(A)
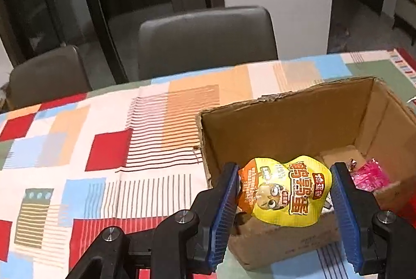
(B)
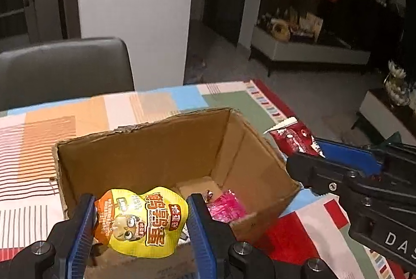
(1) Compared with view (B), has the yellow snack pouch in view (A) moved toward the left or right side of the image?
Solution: Right.
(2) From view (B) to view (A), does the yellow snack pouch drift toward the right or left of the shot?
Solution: Right.
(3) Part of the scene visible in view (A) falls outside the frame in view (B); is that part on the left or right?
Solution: Left.
